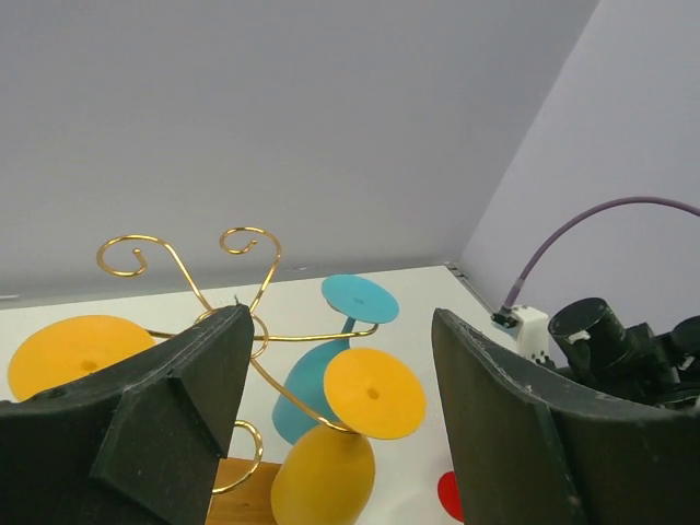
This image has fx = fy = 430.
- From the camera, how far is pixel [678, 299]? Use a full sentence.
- From the viewpoint of this photo, pixel [678, 299] is 76 centimeters away.
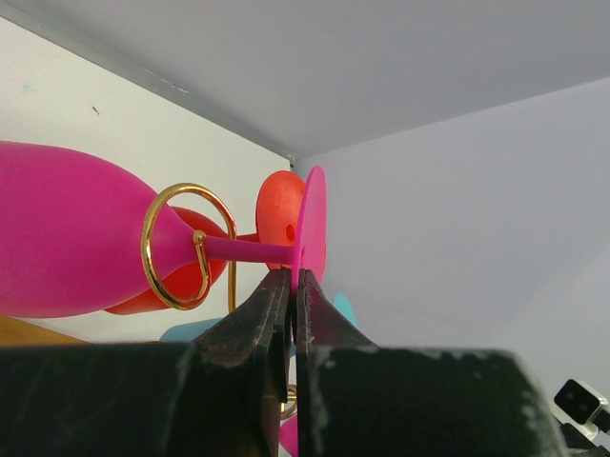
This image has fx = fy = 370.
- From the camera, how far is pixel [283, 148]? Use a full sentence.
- From the viewpoint of this photo, pixel [283, 148] is 100 centimeters away.
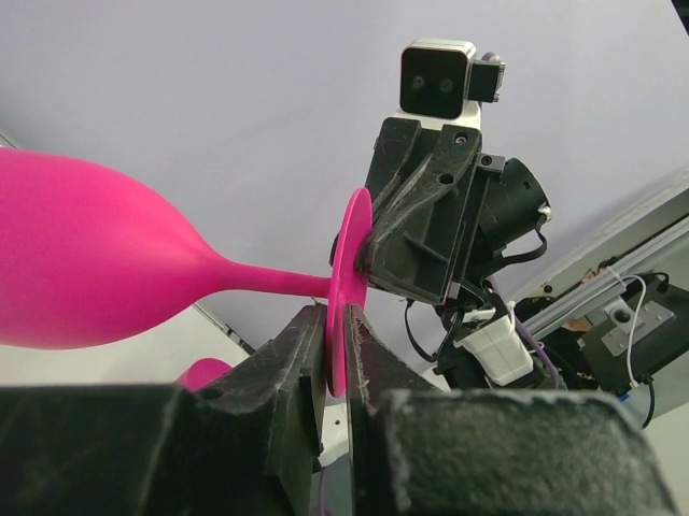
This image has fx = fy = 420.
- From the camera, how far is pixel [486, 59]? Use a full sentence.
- From the viewpoint of this photo, pixel [486, 59] is 25 centimeters away.
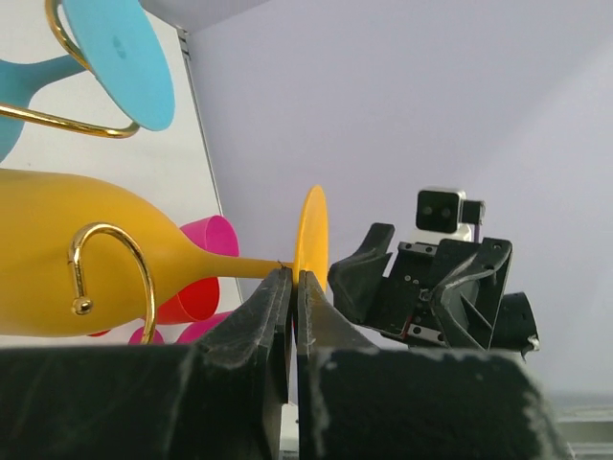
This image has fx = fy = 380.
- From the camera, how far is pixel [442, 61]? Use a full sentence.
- From the viewpoint of this photo, pixel [442, 61] is 74 centimeters away.
